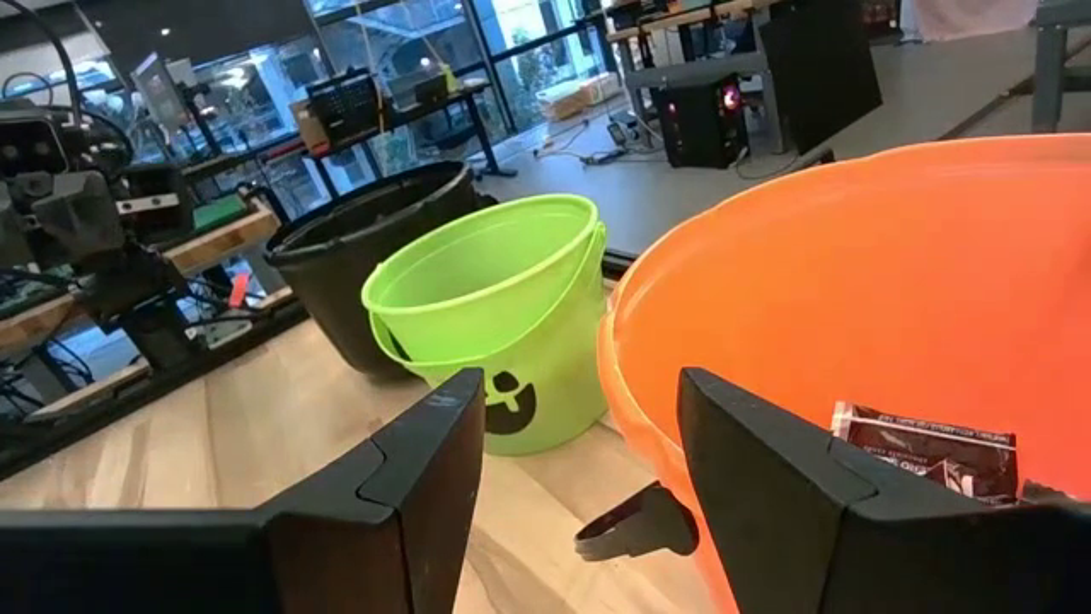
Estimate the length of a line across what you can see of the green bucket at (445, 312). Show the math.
Physical span ~ 12.2 cm
Opposite edges: (389, 329), (596, 225)
Span in pixels = sqrt((596 - 389)**2 + (329 - 225)**2) = 232 px
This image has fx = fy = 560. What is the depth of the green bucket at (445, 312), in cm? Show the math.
Depth = focal length * physical span / span in pixels = 560 * 12.2 / 232 = 29.4 cm
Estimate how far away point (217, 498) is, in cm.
40.0
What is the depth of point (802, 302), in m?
0.232
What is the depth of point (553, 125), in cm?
505.1
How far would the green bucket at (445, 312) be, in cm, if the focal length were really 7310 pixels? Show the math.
Depth = focal length * physical span / span in pixels = 7310 * 12.2 / 232 = 384.4 cm
